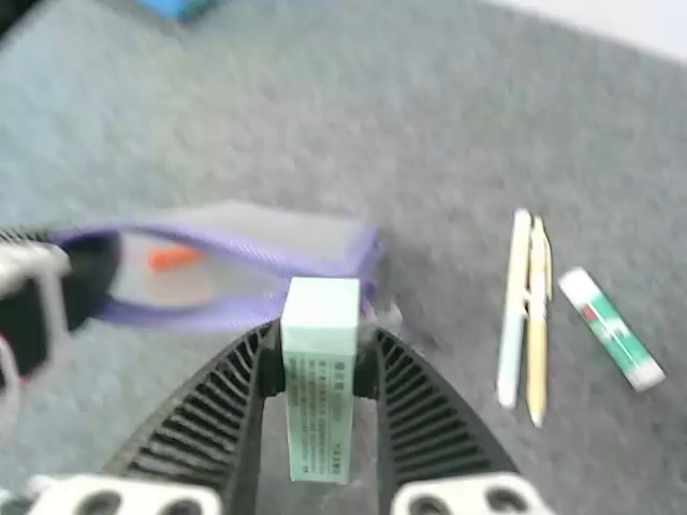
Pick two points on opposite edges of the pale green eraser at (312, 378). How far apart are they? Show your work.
Real span ≈ 1.8 cm
Endpoints: (284, 377), (353, 381)
Span in the image = sqrt((353 - 284)^2 + (381 - 377)^2) = 69 px
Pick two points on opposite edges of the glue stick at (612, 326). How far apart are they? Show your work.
Real span ≈ 1.9 cm
Endpoints: (598, 338), (623, 319)
Span in the image = sqrt((623 - 598)^2 + (338 - 319)^2) = 31 px
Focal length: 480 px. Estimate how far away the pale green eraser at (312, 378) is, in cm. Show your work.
Depth = focal length * real span / span in the image = 480 * 1.8 / 69 = 12.5 cm
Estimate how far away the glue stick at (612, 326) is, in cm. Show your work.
Depth = focal length * real span / span in the image = 480 * 1.9 / 31 = 29.4 cm
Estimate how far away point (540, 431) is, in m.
0.308
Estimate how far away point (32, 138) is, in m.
0.492
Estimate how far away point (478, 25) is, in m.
0.462
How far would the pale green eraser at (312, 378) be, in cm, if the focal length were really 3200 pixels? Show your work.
Depth = focal length * real span / span in the image = 3200 * 1.8 / 69 = 83.5 cm
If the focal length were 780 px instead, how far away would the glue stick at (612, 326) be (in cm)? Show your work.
Depth = focal length * real span / span in the image = 780 * 1.9 / 31 = 47.8 cm
